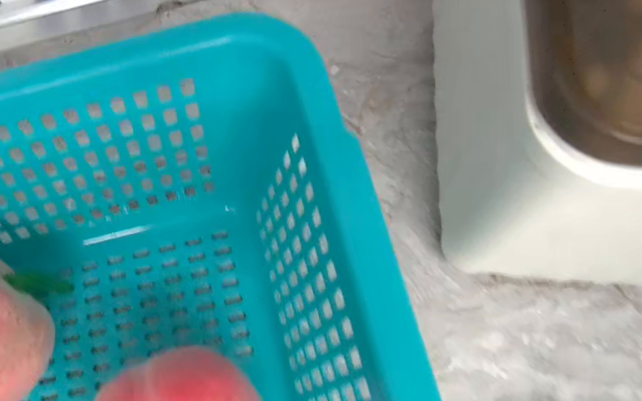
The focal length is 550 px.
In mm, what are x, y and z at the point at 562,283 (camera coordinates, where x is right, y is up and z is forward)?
(117, -41, 306)

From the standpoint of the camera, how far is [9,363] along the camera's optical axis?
20.8 cm

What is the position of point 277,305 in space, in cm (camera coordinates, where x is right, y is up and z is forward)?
(-2.3, -5.0, 27.3)

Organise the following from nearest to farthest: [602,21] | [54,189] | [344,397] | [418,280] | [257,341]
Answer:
[602,21] → [344,397] → [54,189] → [257,341] → [418,280]

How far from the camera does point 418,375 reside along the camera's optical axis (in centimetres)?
18.0

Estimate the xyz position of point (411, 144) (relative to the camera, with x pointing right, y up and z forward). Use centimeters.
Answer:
(4.6, 2.8, 32.9)

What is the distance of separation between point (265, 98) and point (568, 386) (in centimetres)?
19.4

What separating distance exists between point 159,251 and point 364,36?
0.173 m

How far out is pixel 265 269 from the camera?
288 mm

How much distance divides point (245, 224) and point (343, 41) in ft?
0.409

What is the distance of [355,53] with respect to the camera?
34.7 cm

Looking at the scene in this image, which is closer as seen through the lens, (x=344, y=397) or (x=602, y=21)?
(x=602, y=21)

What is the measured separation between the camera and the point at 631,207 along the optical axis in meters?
0.199

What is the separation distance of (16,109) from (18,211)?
68 mm

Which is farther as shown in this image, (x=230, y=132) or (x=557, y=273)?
(x=557, y=273)

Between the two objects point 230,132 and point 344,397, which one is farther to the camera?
point 230,132

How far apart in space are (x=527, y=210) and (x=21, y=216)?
0.230 metres

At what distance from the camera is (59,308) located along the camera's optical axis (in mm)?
272

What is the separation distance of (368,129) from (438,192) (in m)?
0.051

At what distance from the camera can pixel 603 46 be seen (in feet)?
0.587

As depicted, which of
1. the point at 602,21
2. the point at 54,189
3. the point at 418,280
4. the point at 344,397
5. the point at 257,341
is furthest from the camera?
the point at 418,280

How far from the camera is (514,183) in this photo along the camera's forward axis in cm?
21.3

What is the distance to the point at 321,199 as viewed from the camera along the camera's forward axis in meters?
0.210
